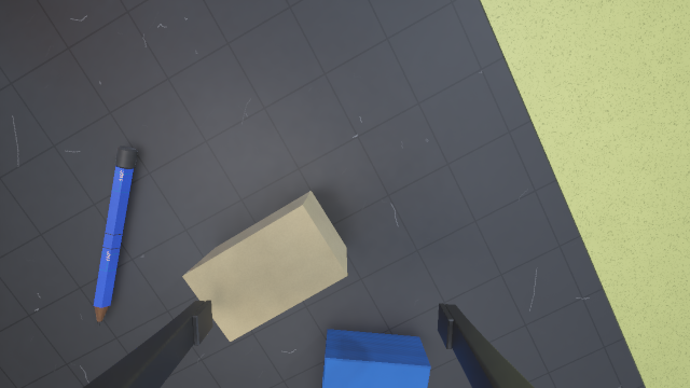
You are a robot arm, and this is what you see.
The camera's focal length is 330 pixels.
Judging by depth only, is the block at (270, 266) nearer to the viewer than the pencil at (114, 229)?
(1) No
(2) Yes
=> (2)
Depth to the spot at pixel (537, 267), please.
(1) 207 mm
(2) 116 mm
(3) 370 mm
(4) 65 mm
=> (1)
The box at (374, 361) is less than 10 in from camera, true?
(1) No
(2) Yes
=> (2)
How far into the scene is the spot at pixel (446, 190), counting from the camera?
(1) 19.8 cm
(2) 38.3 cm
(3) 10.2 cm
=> (1)
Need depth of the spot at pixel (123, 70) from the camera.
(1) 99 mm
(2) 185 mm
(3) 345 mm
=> (2)
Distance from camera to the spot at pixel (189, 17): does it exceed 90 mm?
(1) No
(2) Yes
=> (2)
